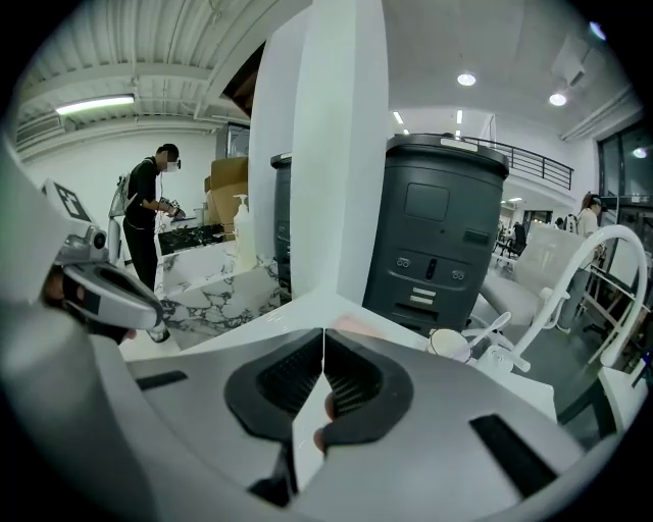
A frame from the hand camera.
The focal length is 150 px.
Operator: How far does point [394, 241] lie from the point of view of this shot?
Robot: about 589 millimetres
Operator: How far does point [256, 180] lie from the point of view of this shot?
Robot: about 1062 millimetres
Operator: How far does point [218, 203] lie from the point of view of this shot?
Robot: about 1078 millimetres
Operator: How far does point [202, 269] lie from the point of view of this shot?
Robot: about 719 millimetres
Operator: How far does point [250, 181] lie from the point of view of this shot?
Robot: about 1061 millimetres
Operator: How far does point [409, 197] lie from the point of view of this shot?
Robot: about 516 millimetres
